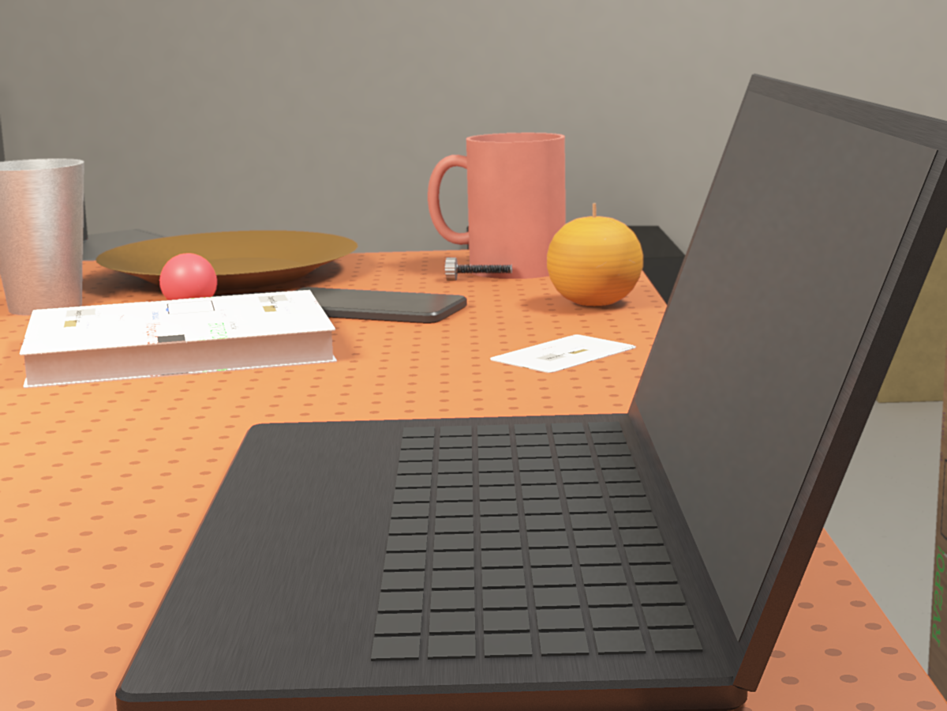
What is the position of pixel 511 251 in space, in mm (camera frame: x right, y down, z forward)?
(32, -86, 1166)

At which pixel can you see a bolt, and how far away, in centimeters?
(472,268), 116.4 centimeters

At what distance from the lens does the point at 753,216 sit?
610 millimetres

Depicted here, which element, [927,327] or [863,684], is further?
[927,327]

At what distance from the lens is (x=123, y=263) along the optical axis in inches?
47.76

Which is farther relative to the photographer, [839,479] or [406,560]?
[406,560]

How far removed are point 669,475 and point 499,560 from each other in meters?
0.102

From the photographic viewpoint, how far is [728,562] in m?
0.494

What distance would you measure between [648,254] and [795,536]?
10.509 ft

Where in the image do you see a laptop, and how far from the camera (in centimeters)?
(584,507), 60.4 centimeters

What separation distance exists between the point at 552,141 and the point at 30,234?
41.8 cm

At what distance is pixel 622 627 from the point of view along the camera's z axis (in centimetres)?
48.9

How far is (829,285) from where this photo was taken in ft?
1.571

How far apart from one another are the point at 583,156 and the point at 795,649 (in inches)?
142.59

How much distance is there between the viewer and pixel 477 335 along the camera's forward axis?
0.977 meters

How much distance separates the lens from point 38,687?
484 mm

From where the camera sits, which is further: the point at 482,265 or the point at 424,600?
the point at 482,265

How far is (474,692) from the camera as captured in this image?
45.1cm

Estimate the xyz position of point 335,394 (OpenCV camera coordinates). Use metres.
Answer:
(-0.082, 0.023, 0.839)
